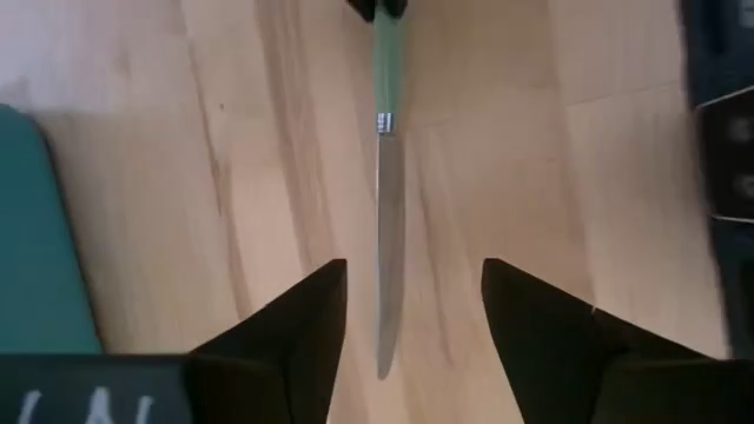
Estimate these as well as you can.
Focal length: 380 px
(1) distance from fingertips to the silver blade near column 388, row 237? Measure in metres. Digits only.
Solution: 0.082
